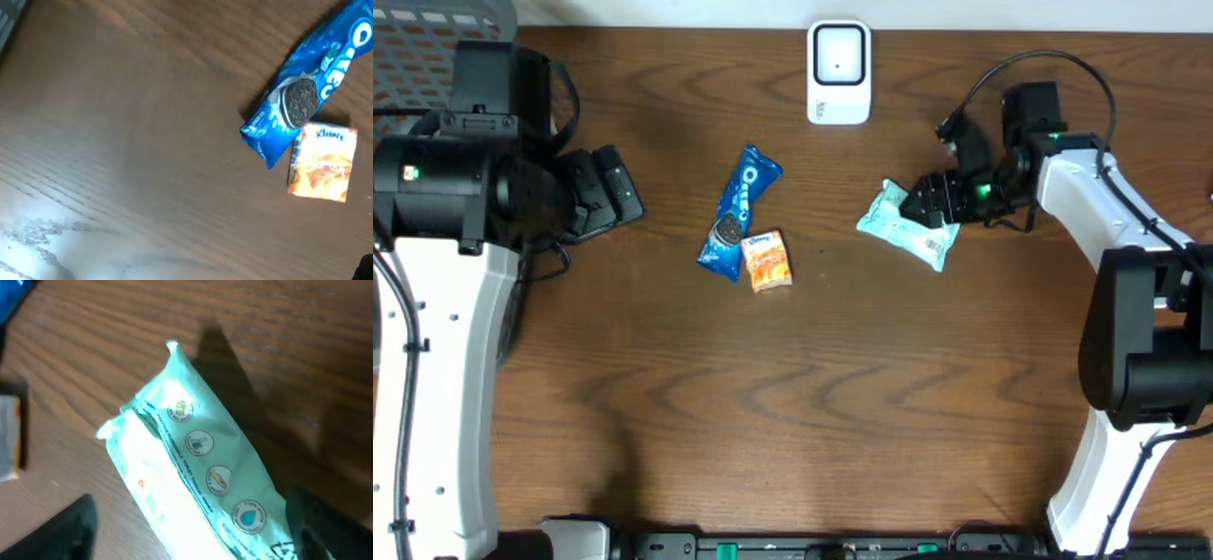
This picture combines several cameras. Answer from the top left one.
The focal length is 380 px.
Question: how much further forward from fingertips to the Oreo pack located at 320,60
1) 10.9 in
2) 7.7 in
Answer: 1

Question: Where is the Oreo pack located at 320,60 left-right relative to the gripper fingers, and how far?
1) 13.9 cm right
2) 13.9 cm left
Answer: 1

